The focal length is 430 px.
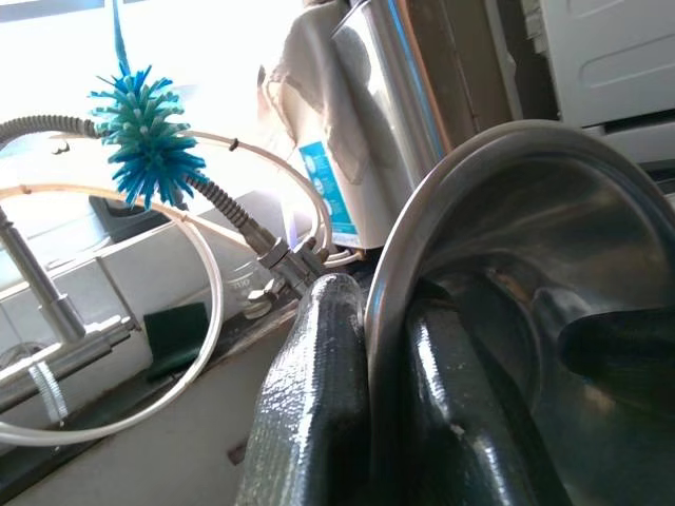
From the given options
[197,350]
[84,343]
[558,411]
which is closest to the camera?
[558,411]

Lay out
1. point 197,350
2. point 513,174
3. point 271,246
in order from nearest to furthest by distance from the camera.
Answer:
point 513,174
point 271,246
point 197,350

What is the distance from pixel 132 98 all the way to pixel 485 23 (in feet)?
0.879

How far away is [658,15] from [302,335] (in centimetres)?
59.0

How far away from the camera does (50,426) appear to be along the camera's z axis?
35.2 centimetres

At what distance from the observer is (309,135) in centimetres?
43.7

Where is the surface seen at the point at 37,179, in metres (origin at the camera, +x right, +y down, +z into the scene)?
(-0.264, -0.063, 0.362)

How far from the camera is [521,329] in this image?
125mm

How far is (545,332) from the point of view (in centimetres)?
12.4

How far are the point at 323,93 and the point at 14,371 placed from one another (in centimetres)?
35.1

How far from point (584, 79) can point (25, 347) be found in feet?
2.237

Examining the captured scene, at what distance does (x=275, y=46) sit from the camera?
41.6cm

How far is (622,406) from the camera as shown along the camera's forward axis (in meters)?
0.110

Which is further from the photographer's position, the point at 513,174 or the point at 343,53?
the point at 343,53

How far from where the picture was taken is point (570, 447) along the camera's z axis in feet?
0.364

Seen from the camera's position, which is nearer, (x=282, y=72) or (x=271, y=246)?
(x=271, y=246)

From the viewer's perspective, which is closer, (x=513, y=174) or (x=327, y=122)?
(x=513, y=174)

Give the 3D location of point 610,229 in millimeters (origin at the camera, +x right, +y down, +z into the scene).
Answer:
(69, -6, 107)

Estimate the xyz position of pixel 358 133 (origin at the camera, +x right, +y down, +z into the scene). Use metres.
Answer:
(0.015, -0.111, 0.393)

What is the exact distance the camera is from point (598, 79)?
517 millimetres

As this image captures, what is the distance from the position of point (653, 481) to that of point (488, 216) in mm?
79

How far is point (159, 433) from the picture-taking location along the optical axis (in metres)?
0.389

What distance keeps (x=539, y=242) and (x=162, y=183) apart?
22.9 centimetres
